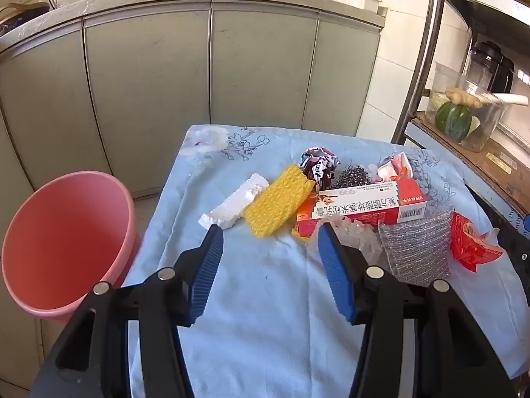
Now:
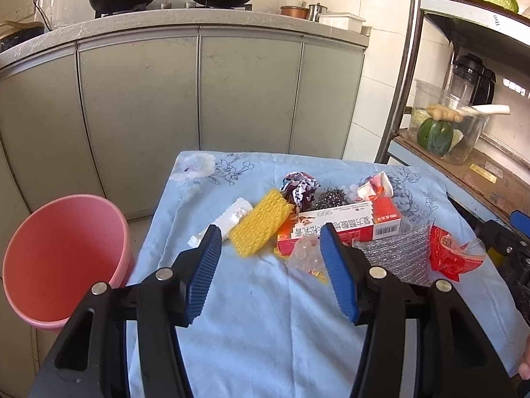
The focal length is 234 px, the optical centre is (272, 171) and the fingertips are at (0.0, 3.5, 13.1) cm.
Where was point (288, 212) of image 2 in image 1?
[309, 189]
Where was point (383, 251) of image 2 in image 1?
[408, 235]
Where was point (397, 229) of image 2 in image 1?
[422, 212]
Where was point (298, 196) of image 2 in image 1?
[319, 173]
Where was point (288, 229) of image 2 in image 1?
[309, 208]
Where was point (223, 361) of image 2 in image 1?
[234, 353]
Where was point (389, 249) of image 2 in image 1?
[414, 233]
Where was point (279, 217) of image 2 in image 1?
[300, 194]
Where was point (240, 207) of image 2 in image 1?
[256, 183]
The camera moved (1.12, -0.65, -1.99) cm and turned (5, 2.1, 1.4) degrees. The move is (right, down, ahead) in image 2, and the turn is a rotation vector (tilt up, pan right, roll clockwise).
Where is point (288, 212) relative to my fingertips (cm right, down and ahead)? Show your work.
In image 1: (309, 189)
Lens distortion: small
Corrected for the turn = (309, 189) rotated by (-5, -2.1, -1.4) degrees = (301, 209)
Shift in x = 301 - 288 = 13 px
Pixels from centre = 301 - 272 = 29 px
Depth = (focal length * move right - pixels from centre * move ahead) / shift = (234 * 1.12 - 29 * (-1.99)) / 13 = (262.08 - (-57.71)) / 13 = 319.79 / 13 = 24.6 cm
Right of the camera = (x - centre x) * depth / focal length = (288 - 272) * 24.6 / 234 = 1.7 cm
Down from the camera = (y - centre y) * depth / focal length = (212 - 171) * 24.6 / 234 = 4.3 cm
From the fingertips = (right, down, depth) - fingertips = (1.7, 4.3, 24.6) - (0.0, 3.5, 13.1) = (1.7, 0.8, 11.5) cm
Between the fingers? no
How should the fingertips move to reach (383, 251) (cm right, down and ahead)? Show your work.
In image 1: (408, 235)
Lens distortion: too large to triangulate
Depth ≈ 21.0 cm
Right of the camera ≈ 11.4 cm
Down from the camera ≈ 8.2 cm
From the fingertips = (right, down, depth) - fingertips = (11.4, 8.2, 21.0) - (0.0, 3.5, 13.1) = (11.4, 4.7, 7.9) cm
Between the fingers? no
